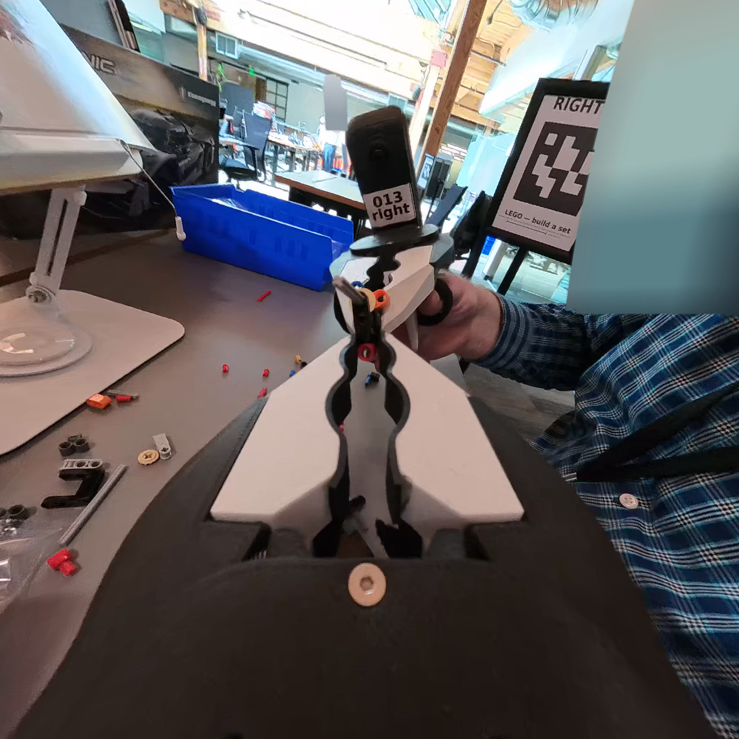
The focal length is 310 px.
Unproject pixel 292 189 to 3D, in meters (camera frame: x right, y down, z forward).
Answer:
(-0.424, -0.993, 1.712)

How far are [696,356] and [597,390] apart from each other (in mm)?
85

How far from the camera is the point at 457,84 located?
3271mm

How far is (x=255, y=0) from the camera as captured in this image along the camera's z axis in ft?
15.119

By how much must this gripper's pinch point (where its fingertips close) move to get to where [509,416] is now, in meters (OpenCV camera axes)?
(0.814, 0.289, 1.647)

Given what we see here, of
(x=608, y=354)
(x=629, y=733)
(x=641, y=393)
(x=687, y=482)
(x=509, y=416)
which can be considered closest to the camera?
(x=629, y=733)

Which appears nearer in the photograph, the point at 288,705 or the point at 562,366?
the point at 288,705

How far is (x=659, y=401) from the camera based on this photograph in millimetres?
234

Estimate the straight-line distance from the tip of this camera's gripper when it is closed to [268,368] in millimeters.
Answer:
242

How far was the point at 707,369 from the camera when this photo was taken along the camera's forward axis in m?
0.214

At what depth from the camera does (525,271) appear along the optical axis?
433.1 cm

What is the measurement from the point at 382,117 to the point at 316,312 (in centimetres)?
32.6

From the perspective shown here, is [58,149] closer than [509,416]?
Yes

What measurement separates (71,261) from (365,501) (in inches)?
20.77

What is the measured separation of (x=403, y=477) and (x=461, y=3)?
6001 millimetres

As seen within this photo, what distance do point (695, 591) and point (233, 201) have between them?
0.842 m

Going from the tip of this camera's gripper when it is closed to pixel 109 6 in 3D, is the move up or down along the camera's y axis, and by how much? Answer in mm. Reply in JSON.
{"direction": "up", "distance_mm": 749}

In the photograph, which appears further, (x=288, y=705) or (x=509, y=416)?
(x=509, y=416)

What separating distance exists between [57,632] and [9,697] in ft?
0.074

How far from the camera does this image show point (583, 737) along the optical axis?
0.036 m

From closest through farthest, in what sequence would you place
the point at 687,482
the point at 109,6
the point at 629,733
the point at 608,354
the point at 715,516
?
the point at 629,733 → the point at 715,516 → the point at 687,482 → the point at 608,354 → the point at 109,6

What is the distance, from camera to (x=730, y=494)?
0.577 feet

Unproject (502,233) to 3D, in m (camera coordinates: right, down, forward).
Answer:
(0.338, -0.345, 0.789)

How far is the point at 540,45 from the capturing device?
3902 millimetres

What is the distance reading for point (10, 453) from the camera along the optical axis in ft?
0.702

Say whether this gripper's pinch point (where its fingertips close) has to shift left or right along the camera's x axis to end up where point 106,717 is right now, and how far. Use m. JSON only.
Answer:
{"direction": "left", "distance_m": 0.032}

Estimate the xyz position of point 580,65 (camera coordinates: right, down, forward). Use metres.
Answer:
(2.150, -3.105, 3.164)
